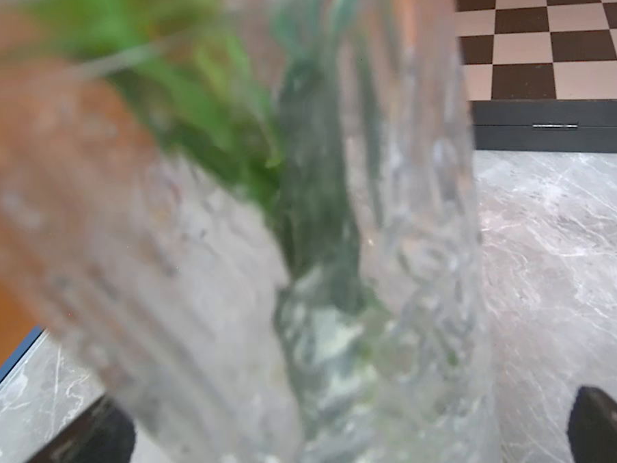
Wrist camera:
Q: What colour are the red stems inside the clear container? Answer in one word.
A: Green
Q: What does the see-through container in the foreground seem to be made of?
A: Clear glass or plastic
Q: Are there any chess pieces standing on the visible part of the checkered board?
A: No, the visible squares are empty.
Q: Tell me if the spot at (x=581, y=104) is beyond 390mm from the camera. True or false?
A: False.
